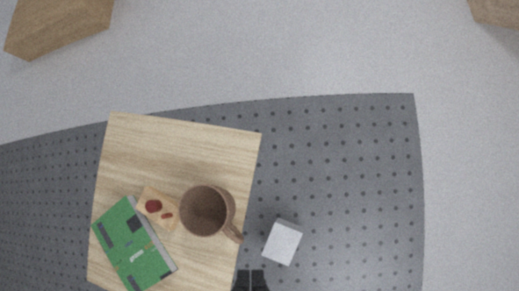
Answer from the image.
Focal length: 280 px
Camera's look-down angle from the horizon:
79 deg
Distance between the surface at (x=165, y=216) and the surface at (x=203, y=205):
75 mm
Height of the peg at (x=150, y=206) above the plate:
24 mm
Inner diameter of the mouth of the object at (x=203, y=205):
80 mm
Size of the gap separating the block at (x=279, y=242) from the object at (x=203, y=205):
36 mm
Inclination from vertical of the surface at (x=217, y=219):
90 deg
